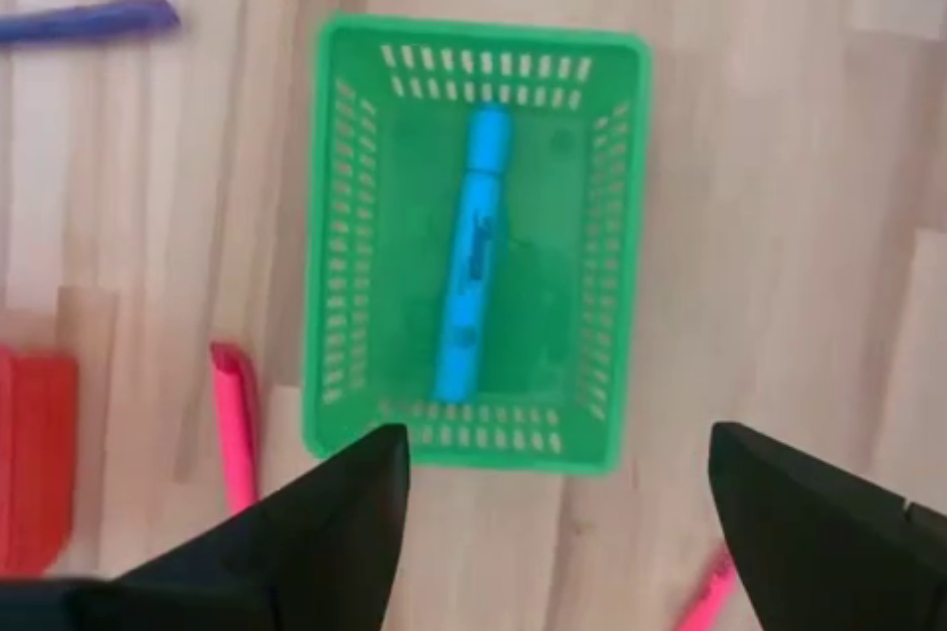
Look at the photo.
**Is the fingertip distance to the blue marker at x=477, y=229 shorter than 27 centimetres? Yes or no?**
Yes

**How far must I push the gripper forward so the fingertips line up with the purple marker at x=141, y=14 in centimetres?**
19.5

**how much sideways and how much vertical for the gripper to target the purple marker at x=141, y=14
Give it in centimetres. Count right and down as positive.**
-16.1, -9.4

